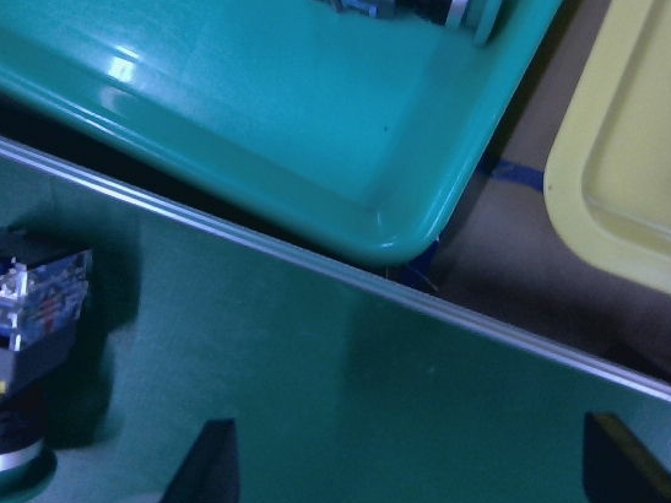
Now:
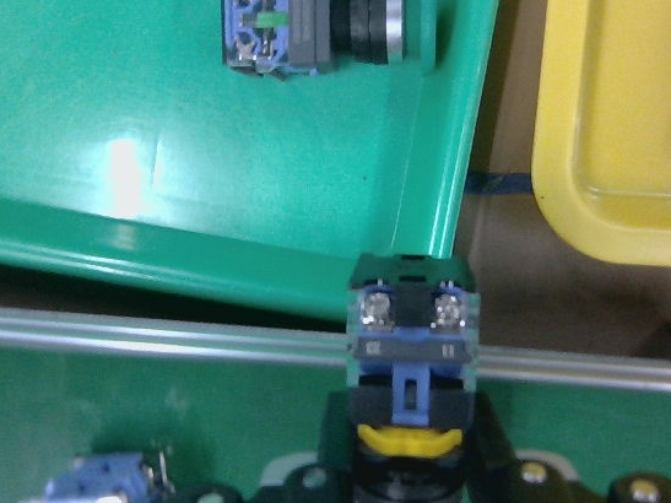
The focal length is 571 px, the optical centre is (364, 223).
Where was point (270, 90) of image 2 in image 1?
[323, 18]
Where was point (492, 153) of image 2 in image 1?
[508, 143]
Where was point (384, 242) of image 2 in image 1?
[385, 194]
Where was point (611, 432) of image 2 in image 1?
[557, 411]
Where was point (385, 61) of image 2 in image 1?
[443, 21]
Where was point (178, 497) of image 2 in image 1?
on the gripper
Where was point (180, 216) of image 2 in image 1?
[199, 112]
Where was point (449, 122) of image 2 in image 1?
[485, 94]
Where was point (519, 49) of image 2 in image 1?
[563, 53]
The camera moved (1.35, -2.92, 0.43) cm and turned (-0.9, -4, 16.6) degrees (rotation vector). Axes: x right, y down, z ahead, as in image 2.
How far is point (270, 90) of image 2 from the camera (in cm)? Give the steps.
Same point in image 1: (323, 18)
Lens distortion: small
Corrected for the turn = (323, 18) rotated by (0.9, 4, -16.6) degrees = (304, 24)
Parallax in y = 24 − 90 = -66 px
Pixels from centre = 24 − 223 = -199 px
Depth = (focal length × move down − pixels from centre × move ahead) ÷ parallax = (571 × (-2.92) − (-199) × 0.43) ÷ (-66) = (-1667.32 − (-85.57)) ÷ (-66) = -1581.75 ÷ (-66) = 24.0 cm
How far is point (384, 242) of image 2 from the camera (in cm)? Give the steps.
Same point in image 1: (385, 194)
Lens distortion: small
Corrected for the turn = (385, 194) rotated by (0.9, 4, -16.6) degrees = (414, 174)
Parallax in y = 174 − 242 = -68 px
Pixels from centre = 174 − 223 = -49 px
Depth = (focal length × move down − pixels from centre × move ahead) ÷ parallax = (571 × (-2.92) − (-49) × 0.43) ÷ (-68) = (-1667.32 − (-21.07)) ÷ (-68) = -1646.25 ÷ (-68) = 24.2 cm
